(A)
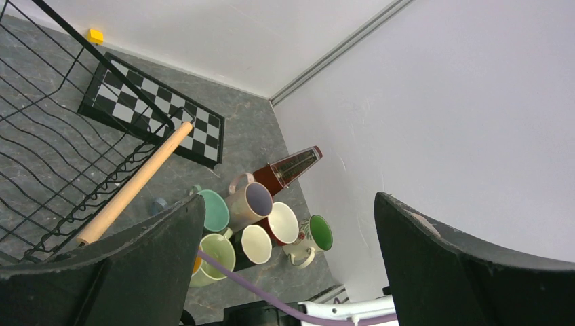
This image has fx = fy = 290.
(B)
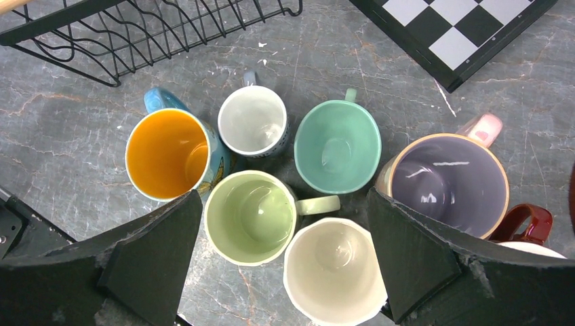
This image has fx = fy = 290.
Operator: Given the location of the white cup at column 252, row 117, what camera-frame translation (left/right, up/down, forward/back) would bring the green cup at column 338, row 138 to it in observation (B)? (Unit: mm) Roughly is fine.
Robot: 97 left, then 20 up, then 36 back
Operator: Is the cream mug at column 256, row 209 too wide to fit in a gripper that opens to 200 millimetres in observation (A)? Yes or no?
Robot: no
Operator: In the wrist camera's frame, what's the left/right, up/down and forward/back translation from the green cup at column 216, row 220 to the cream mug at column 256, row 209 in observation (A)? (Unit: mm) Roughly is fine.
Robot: 85 right, then 18 up, then 42 forward
